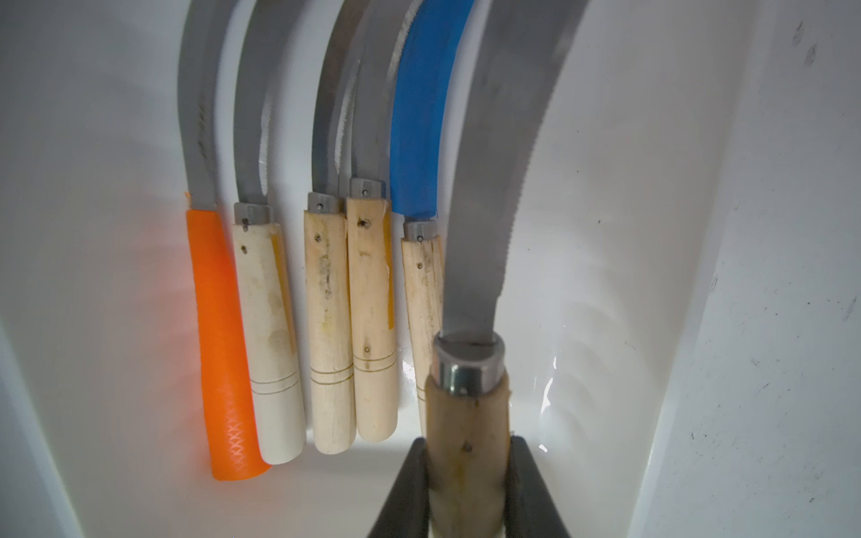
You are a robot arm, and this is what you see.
If this photo were mirrored horizontally, which would appear on the right, the blue blade or the pale wooden handle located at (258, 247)?
the pale wooden handle
Would a person facing the camera see the grey-bladed sickle located at (207, 21) to the left of the blue blade?
no
To find the orange-handled sickle located at (228, 410) in a copy of this photo rotated 180 degrees, should you look on the left or right?
right
If you slide a sheet of paper down over the printed photo from its top edge, which of the pale wooden handle or the orange-handled sickle located at (228, 410) gets hidden first?
the pale wooden handle
Suppose the grey-bladed sickle located at (207, 21) gets nudged to the left in the picture; would it end up more centred?
no
